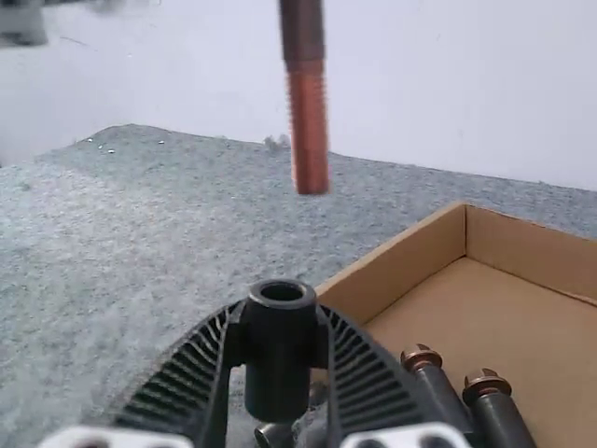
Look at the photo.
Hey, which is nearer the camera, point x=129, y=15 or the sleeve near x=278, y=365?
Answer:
the sleeve near x=278, y=365
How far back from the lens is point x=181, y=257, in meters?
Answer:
0.321 m
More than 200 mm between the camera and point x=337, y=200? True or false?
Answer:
true
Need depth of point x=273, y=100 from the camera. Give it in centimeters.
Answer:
51.9 cm
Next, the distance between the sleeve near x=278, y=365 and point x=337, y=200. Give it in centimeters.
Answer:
27.7 cm
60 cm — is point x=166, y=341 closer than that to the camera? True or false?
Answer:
true
